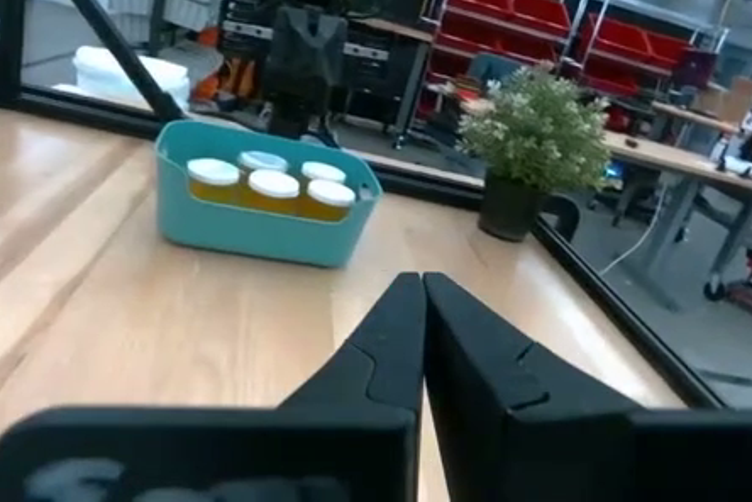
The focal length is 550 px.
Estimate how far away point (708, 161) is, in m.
2.830
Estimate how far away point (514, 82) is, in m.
0.669
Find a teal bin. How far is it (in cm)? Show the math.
Pixel: (265, 214)
Endpoints: (156, 175), (370, 215)
Apparent size = √((370 − 156)² + (215 − 175)²) = 218 px
Actual size ≈ 18.3 cm
Depth = focal length × actual size ÷ apparent size = 550 × 18.3 ÷ 218 = 46.2 cm
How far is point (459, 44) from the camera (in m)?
4.089
